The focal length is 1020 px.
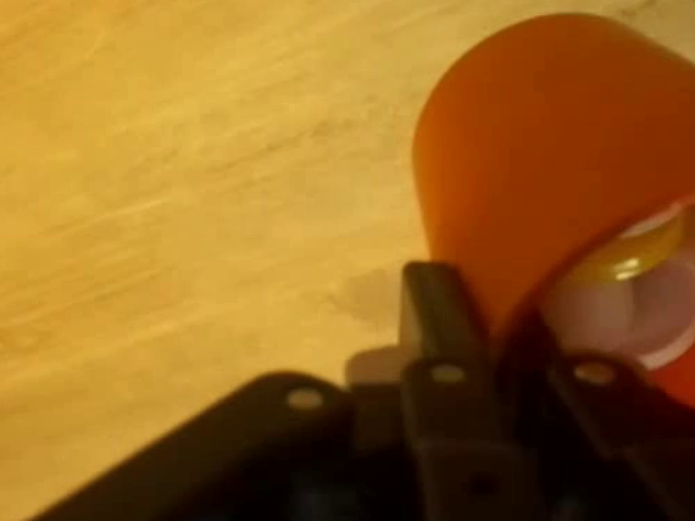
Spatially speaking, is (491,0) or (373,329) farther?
(373,329)

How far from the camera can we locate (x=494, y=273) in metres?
0.15

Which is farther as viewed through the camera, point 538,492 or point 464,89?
point 464,89

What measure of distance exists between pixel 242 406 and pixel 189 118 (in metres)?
0.23

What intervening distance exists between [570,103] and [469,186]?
21 mm

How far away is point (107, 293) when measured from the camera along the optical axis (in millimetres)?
410

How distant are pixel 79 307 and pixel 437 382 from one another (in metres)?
0.31

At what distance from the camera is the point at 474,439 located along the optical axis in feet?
0.36

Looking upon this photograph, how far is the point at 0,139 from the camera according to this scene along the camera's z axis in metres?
0.34

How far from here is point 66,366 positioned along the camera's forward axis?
1.483ft

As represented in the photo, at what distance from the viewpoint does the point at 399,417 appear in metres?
0.12

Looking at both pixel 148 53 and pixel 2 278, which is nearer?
pixel 148 53

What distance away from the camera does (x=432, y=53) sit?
31.1 centimetres

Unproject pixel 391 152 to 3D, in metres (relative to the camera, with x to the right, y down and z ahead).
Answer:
(0.014, -0.037, 0.345)

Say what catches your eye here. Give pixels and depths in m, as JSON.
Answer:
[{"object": "orange cup", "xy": [573, 135], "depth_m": 0.162}]

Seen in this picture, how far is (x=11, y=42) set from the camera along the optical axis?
12.03 inches

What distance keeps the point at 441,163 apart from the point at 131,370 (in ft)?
0.98

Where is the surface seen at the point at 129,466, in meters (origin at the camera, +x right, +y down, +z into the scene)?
(-0.023, 0.022, 0.108)
